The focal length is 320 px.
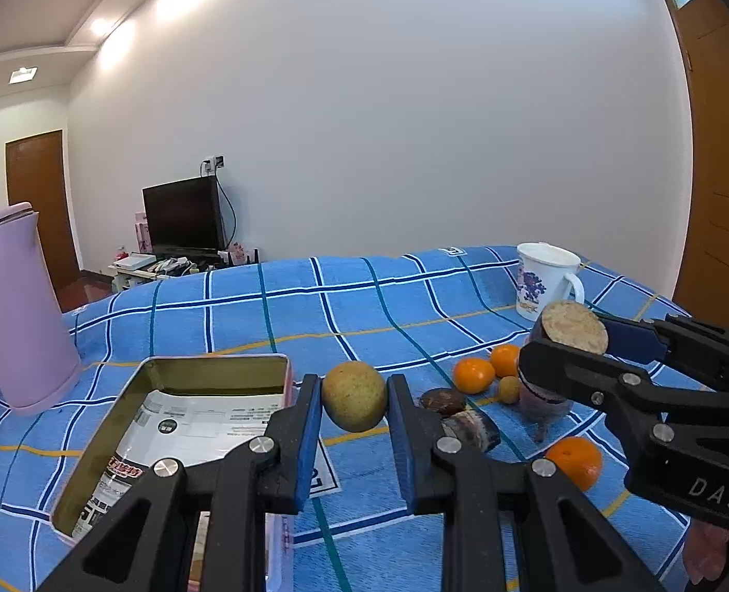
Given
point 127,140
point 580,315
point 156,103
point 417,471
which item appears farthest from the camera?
point 127,140

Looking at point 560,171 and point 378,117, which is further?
point 378,117

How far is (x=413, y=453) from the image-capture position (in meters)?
0.07

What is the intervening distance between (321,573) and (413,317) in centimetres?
33.4

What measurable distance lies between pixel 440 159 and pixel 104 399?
4.531 ft

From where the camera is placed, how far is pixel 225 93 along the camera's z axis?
4.814 feet

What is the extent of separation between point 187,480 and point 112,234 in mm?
3435

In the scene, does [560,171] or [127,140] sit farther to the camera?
[127,140]

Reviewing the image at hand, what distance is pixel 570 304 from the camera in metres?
0.12

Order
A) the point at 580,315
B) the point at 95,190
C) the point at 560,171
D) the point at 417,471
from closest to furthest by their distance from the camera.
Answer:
the point at 417,471, the point at 580,315, the point at 560,171, the point at 95,190

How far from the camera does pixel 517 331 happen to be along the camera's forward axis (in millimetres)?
378

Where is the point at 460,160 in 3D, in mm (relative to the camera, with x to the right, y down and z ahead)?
(414, -580, 1236)

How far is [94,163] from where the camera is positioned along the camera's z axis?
2.18 metres

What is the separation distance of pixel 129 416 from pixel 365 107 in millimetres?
1461

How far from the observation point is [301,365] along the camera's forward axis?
320 mm

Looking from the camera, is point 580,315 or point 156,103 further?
point 156,103

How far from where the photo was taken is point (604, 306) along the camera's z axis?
1.289 feet

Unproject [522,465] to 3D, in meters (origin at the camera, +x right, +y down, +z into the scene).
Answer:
(0.043, 0.045, 0.070)

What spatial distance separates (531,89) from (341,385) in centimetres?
145.1

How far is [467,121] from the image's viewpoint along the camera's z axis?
1159 mm

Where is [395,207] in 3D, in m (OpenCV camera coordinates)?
(0.142, -0.403, 1.421)

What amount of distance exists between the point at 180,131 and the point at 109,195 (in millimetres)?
1323

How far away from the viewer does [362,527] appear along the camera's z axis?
0.16 m
